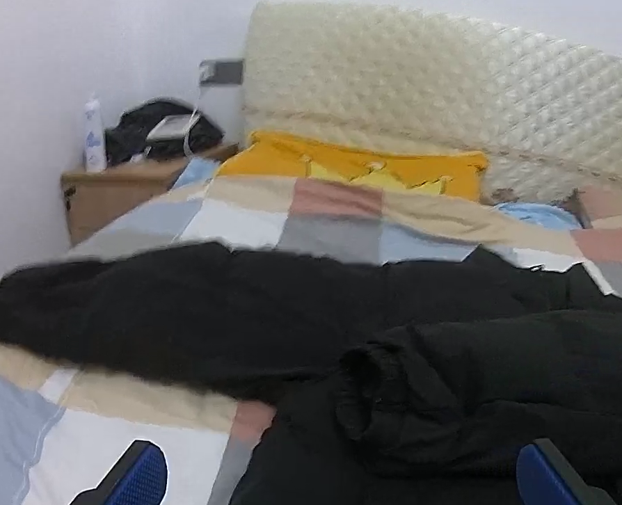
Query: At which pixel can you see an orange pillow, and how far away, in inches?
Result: column 356, row 170, 37.7 in
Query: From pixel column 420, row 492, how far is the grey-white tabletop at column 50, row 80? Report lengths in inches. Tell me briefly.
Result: This photo doesn't show any grey-white tabletop.
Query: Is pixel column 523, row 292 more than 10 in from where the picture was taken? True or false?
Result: true
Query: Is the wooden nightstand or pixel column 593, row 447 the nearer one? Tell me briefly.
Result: Pixel column 593, row 447 is closer to the camera.
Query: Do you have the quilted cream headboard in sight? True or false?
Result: true
